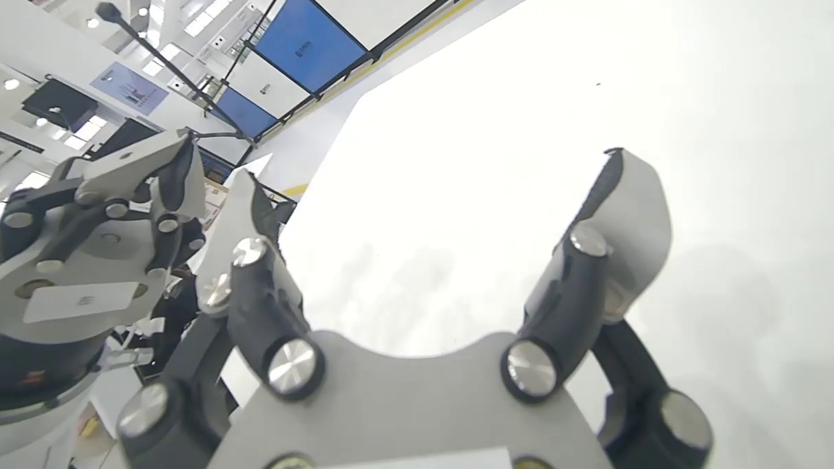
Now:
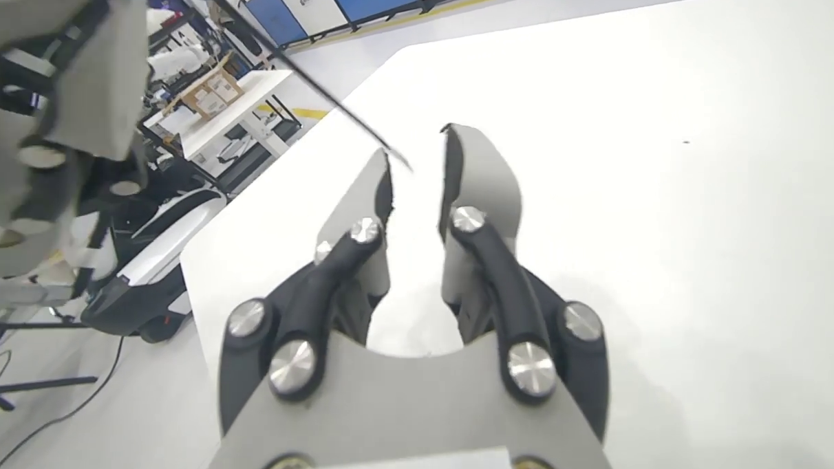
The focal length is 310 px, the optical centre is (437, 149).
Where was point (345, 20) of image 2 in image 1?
[307, 94]
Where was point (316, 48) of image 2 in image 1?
[289, 127]
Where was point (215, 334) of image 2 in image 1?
hidden
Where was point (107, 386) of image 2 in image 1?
out of view
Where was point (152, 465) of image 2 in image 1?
out of view
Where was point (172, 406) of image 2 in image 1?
out of view
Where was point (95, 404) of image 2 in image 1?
out of view
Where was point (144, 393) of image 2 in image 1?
out of view
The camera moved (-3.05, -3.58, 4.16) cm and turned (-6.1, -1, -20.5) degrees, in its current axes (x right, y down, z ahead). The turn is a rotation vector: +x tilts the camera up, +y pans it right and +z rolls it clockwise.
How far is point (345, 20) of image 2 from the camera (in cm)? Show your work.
Match in image 1: (307, 94)
Lens distortion: small
Corrected for the turn = (307, 94) rotated by (6.1, 1, 20.5) degrees = (343, 18)
Disparity in x = 343 − 345 = -2 px, too small to triangulate
Depth ≈ 347.4 cm
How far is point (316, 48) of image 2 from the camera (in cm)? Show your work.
Match in image 1: (289, 127)
Lens distortion: small
Corrected for the turn = (289, 127) rotated by (6.1, 1, 20.5) degrees = (315, 44)
Disparity in y = 44 − 48 = -4 px, too small to triangulate
Depth ≈ 372.0 cm
